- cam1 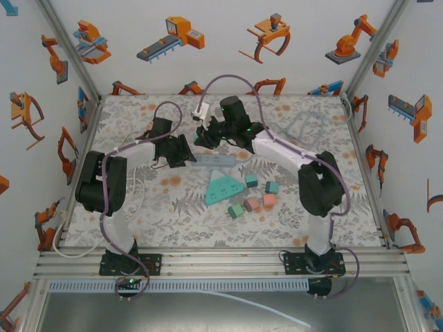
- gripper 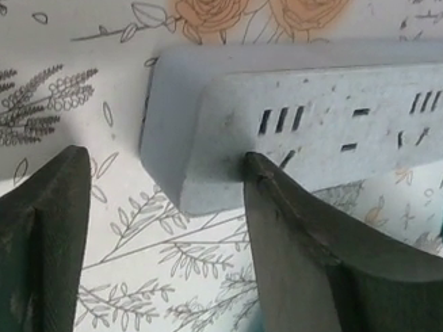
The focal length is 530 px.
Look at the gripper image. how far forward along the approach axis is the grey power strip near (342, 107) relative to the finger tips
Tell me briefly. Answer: Close to 0.020 meters.
